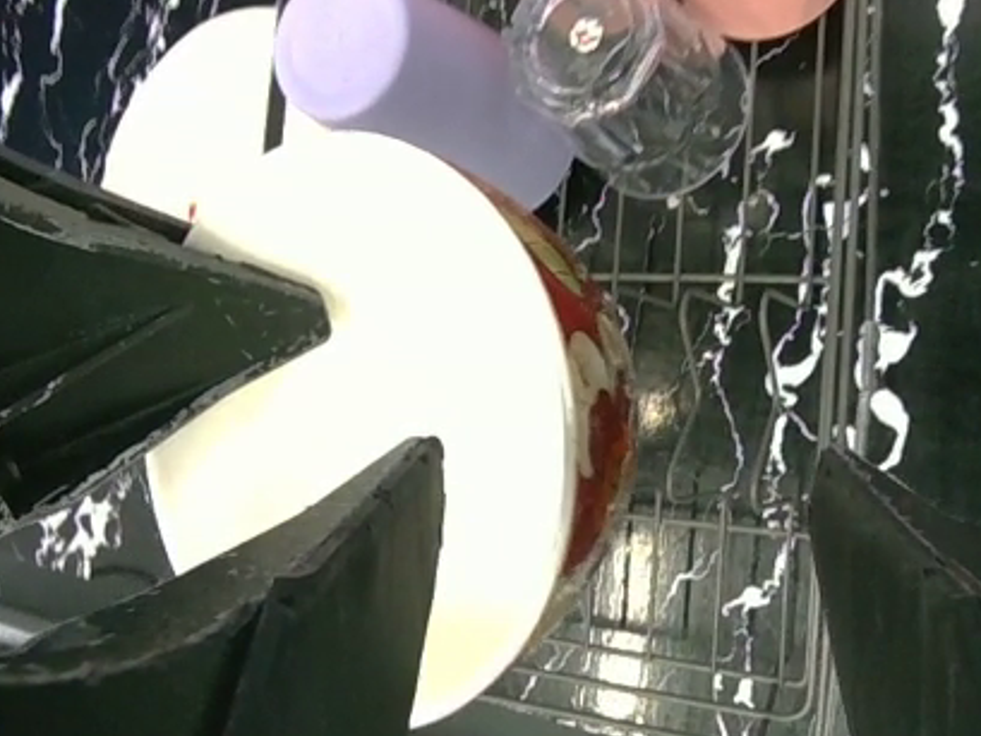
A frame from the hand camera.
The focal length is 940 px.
**Question:** Moving the dish rack seen at (691, 653) which way, right or left, would make it less off-centre in the picture?
**Answer:** left

**Question:** To grab the dish rack seen at (691, 653), should the gripper move toward the right or left side of the image?
**Answer:** right

